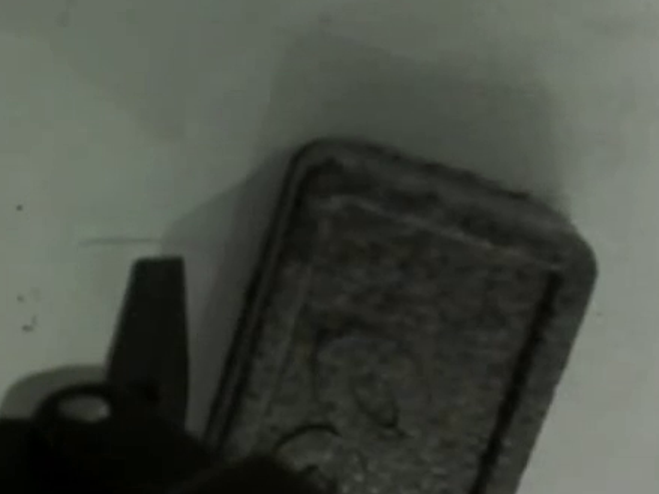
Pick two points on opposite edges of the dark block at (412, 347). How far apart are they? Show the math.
True size ≈ 5.6 cm
Endpoints: (250, 287), (550, 399)
Apparent size = √((550 − 250)² + (399 − 287)²) = 320 px
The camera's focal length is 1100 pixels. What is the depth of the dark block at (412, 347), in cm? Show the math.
Depth = focal length × true size ÷ apparent size = 1100 × 5.6 ÷ 320 = 19.2 cm
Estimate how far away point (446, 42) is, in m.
0.20
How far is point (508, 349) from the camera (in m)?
0.19
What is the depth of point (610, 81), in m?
0.20
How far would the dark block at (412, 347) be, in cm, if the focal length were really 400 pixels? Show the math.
Depth = focal length × true size ÷ apparent size = 400 × 5.6 ÷ 320 = 7.0 cm
